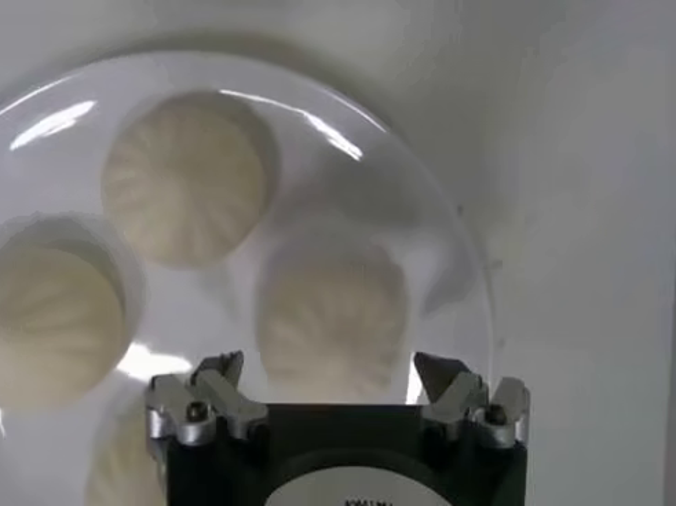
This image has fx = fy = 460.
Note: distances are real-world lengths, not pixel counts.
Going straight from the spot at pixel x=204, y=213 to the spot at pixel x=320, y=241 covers 7.1 centimeters.
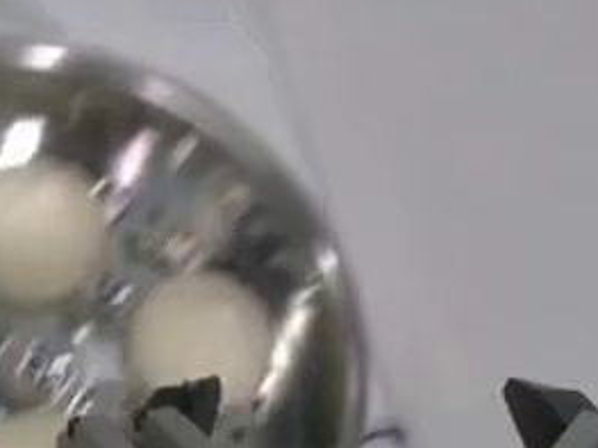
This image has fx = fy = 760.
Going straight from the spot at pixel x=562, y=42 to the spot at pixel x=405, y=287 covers 24.8 centimeters.
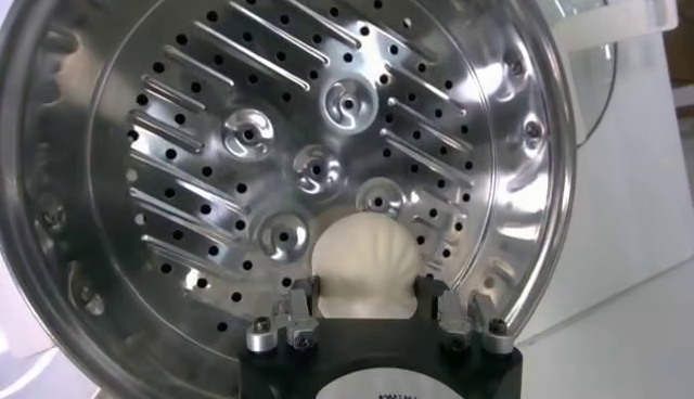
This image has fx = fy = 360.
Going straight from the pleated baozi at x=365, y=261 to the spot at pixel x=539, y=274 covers 10.6 centimeters.
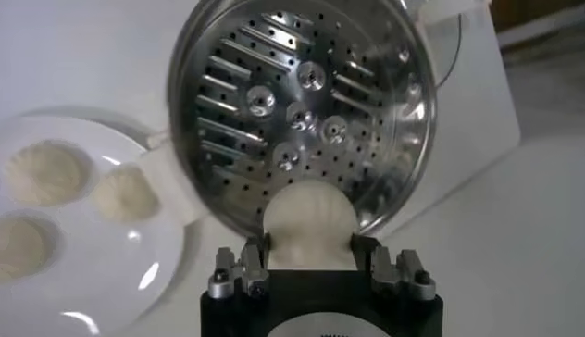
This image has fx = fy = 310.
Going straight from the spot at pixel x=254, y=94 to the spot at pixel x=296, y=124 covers 6.3 centimeters.
